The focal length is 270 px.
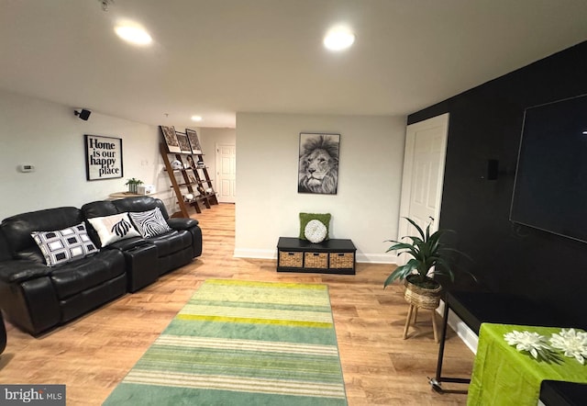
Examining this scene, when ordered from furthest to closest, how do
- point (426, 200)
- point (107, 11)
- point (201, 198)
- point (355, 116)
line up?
1. point (201, 198)
2. point (355, 116)
3. point (426, 200)
4. point (107, 11)

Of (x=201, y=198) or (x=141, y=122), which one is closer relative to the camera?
(x=141, y=122)

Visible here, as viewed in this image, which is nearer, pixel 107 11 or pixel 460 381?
pixel 107 11

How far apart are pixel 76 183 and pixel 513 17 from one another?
515 cm

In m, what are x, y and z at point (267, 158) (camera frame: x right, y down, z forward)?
(-0.39, -0.66, 3.97)

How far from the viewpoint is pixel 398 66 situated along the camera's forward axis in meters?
1.86

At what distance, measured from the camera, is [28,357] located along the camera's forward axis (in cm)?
199

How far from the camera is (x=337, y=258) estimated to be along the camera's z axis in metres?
3.67

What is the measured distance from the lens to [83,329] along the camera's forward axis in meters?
2.35

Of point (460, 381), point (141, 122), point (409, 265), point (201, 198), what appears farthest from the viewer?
point (201, 198)

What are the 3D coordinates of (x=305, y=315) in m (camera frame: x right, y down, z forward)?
(0.12, 1.12, 2.66)

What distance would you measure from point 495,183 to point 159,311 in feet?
10.5

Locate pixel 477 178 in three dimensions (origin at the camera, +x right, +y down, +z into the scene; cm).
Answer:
(156, -21, 226)

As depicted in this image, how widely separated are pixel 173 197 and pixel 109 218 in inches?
152

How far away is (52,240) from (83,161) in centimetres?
203

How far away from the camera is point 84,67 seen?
2070mm

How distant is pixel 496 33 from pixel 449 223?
1.77 metres

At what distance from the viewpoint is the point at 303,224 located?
3977mm

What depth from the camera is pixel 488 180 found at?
6.90 ft

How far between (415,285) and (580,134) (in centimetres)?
149

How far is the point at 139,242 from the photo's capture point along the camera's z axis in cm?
314

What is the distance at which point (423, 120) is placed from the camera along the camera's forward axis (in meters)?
3.33

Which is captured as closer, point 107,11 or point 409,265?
point 107,11
